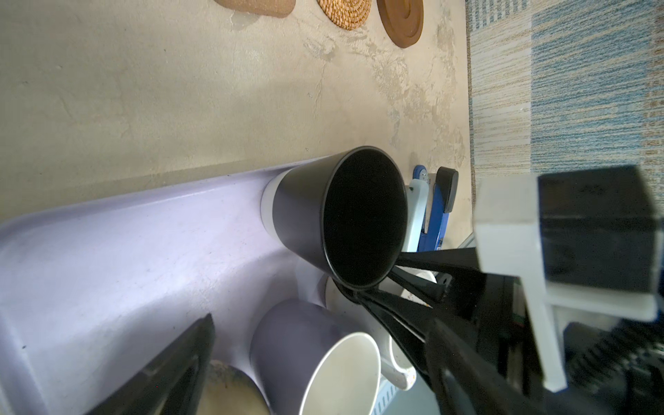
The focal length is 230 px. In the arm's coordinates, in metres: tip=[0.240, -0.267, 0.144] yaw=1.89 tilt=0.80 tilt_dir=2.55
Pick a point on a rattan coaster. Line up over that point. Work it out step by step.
Rattan coaster: pixel (347, 13)
Spot straight below the gripper: (218, 265)
Offset right in the picture ≈ 0.140 m
Offset up in the picture ≈ 0.253 m
Picture right, in the arm's axes = (cos(yaw), sin(yaw)) = (cos(1.89), sin(1.89)) = (-0.314, 0.949)
Picture up, in the arm's axes = (-sin(yaw), cos(yaw)) = (-0.949, -0.314)
Move = offset right × picture right + offset up × picture up = 0.140 × (-0.314, 0.949) + 0.253 × (-0.949, -0.314) = (-0.284, 0.053) m
Goal = tip + move = (0.240, -0.267) + (-0.284, 0.053) = (-0.044, -0.214) m
Distance to move = √((-0.284)² + 0.053²) = 0.289 m
Lined up before moving (within 0.02 m)? 0.289 ≥ 0.02, so no
